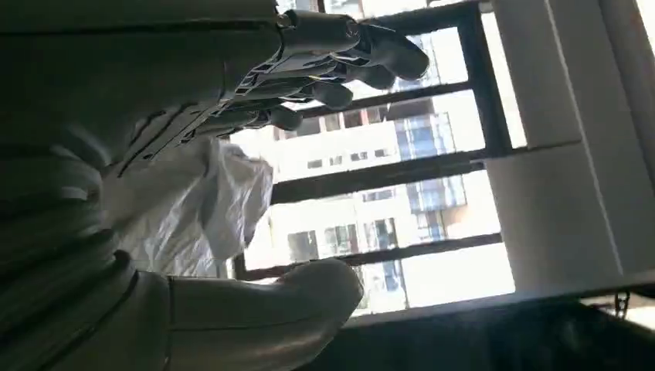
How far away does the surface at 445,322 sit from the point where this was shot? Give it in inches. About 13 in
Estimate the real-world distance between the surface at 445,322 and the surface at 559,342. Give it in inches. About 4 in
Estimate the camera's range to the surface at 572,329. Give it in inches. About 12 in
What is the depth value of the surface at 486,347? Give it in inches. About 12 in
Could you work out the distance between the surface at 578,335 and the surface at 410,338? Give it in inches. About 6 in
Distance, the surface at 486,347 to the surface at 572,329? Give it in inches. About 3 in
